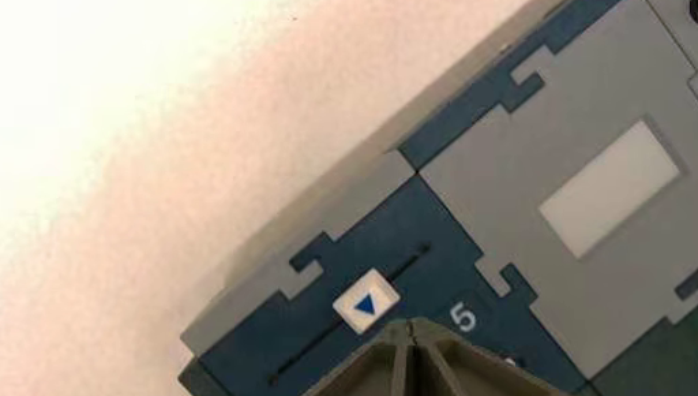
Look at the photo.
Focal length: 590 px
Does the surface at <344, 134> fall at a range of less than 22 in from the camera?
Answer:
Yes.
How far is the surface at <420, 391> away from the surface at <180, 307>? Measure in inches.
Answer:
~7.5 in.
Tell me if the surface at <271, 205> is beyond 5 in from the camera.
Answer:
Yes.
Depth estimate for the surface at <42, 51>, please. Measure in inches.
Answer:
~11.0 in.
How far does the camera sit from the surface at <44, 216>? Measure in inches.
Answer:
~11.1 in.
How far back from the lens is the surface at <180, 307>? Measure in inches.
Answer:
~11.3 in.
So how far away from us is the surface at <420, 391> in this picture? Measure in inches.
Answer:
~4.9 in.
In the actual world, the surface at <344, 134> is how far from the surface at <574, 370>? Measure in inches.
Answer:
~5.8 in.
